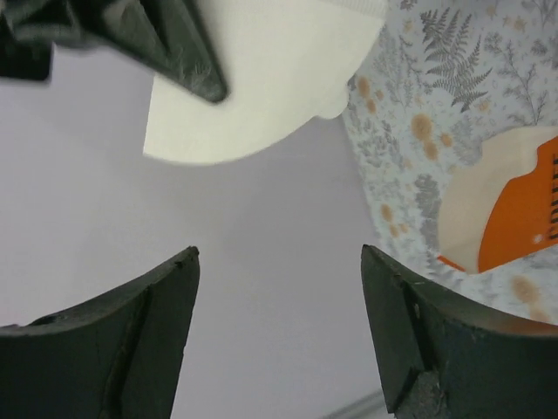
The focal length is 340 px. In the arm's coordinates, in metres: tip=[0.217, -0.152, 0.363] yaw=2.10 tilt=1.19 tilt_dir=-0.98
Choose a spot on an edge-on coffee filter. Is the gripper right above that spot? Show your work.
Edge-on coffee filter: pixel (289, 54)
Where the gripper would land: right of the picture
Gap right in the picture: about -0.083 m
Gap up in the picture: about 0.042 m
Picture right, in the arm's axes = (cos(yaw), sin(yaw)) = (cos(2.10), sin(2.10)) = (-0.505, 0.863)
Picture up, in the arm's axes = (-sin(yaw), cos(yaw)) = (-0.863, -0.505)
Move = gap right * picture right + gap up * picture up = -0.083 * (-0.505, 0.863) + 0.042 * (-0.863, -0.505) = (0.006, -0.093) m
Target = tip + move = (0.217, -0.152) + (0.006, -0.093) = (0.223, -0.245) m
Distance to move = sqrt(0.006^2 + (-0.093)^2) = 0.093 m
Lined up (within 0.02 m)? 0.093 >= 0.02, so no
